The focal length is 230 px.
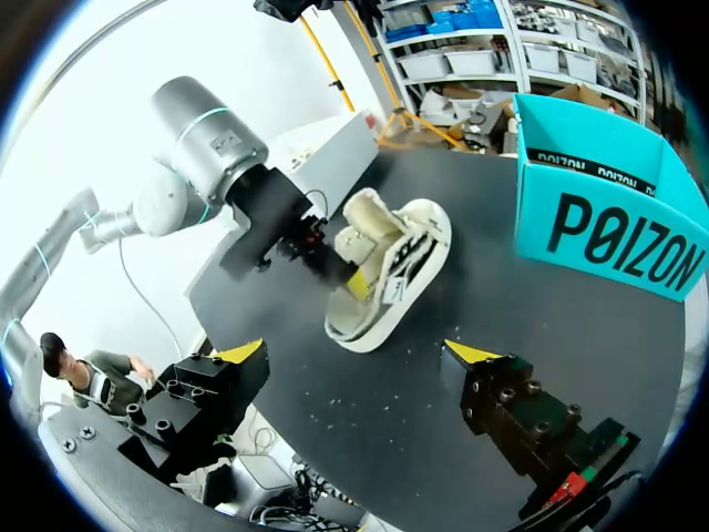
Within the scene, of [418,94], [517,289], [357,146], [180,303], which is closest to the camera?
[517,289]

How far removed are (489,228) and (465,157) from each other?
0.236 metres

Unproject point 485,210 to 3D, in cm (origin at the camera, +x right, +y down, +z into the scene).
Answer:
(22.5, -9.4, 35.6)

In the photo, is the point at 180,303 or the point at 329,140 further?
the point at 180,303

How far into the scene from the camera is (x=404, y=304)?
0.295m

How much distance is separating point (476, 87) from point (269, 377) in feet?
8.812

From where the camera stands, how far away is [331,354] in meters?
0.322

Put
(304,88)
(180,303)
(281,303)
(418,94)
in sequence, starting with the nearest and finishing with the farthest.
(281,303), (180,303), (304,88), (418,94)

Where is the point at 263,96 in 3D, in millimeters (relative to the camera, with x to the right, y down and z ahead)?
(-705, -1264, 1340)

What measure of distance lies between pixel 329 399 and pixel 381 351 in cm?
9.9

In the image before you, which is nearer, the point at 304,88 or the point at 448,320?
the point at 448,320

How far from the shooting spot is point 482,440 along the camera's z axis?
0.571 feet

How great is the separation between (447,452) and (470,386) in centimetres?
20.7

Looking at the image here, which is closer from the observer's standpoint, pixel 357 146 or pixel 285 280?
pixel 285 280

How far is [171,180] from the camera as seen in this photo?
0.652 ft

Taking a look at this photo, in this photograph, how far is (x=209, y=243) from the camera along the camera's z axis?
1.416 m

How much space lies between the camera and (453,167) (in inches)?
18.08

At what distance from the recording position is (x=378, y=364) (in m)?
0.286

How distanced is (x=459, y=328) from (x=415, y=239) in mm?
127

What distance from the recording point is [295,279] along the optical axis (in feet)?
1.472

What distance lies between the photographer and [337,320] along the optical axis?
0.296 m

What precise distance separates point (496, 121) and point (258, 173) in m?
1.728

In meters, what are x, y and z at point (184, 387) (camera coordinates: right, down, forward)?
(-0.064, 0.046, 0.061)
